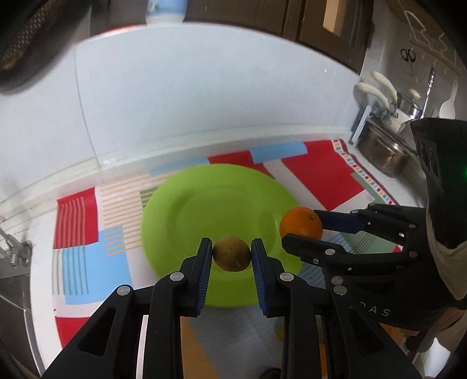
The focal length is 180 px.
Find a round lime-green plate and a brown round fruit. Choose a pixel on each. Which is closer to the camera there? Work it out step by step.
Round lime-green plate: at (214, 201), depth ~ 25.9 cm
Brown round fruit: at (231, 253), depth ~ 10.8 cm
Depths: 10.8 < 25.9
Closer: brown round fruit
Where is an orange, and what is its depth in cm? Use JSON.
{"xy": [300, 220], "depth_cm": 13.8}
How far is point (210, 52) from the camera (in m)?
0.192
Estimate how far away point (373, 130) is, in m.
0.402
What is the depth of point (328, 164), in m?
0.382
